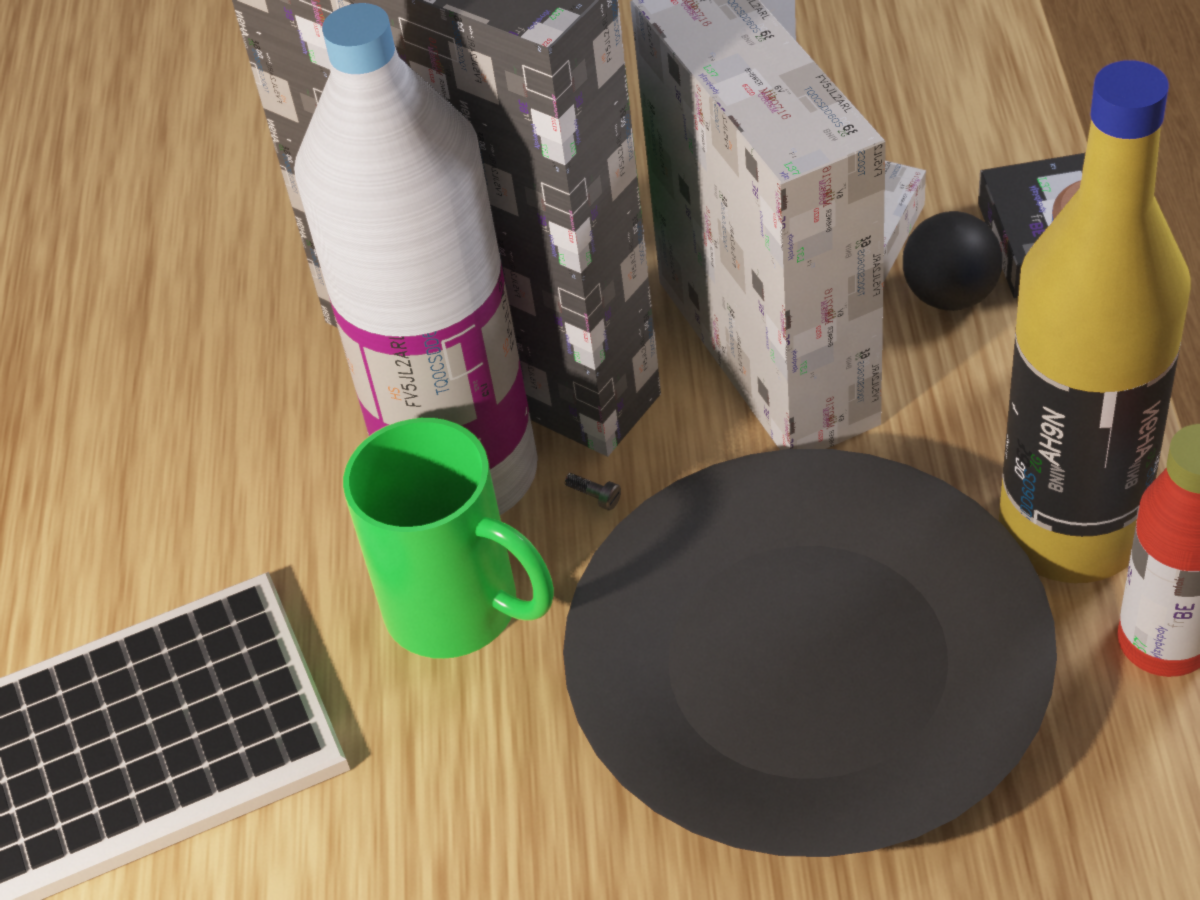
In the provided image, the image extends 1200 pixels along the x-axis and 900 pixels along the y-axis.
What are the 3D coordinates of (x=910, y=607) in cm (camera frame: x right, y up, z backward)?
(16.0, -8.1, -104.5)

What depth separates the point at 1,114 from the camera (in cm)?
137.6

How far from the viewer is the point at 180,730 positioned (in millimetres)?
1024

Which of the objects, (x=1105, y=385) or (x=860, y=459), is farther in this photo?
(x=860, y=459)

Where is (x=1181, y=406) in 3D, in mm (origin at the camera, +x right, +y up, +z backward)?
(585, 44, -2045)

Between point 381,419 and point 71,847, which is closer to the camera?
point 71,847

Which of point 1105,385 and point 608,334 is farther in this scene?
point 608,334

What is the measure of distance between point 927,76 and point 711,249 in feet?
0.969

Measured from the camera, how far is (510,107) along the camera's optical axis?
95.9 centimetres

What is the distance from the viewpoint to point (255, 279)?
1.251 m

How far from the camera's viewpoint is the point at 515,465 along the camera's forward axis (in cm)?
109.9

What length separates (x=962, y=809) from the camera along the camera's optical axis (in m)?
0.949

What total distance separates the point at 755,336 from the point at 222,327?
342 millimetres

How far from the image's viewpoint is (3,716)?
1044mm

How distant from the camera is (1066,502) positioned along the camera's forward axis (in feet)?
3.285

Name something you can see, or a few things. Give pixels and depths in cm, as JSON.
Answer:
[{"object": "plate", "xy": [810, 652], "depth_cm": 103.3}]

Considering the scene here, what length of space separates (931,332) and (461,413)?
0.295m

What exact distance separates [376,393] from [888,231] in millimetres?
332
